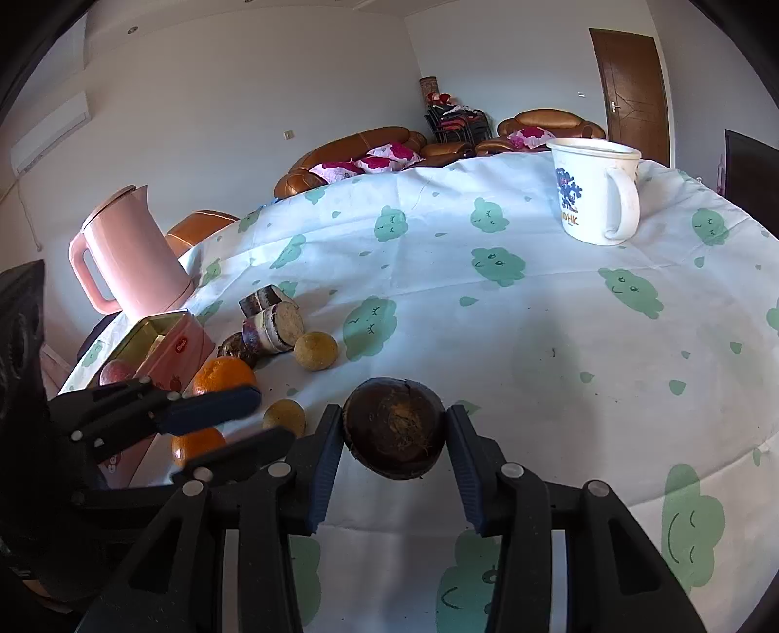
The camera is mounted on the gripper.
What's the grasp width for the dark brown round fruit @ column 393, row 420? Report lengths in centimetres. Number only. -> 3.8
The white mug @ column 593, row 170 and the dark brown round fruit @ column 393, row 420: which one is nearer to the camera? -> dark brown round fruit
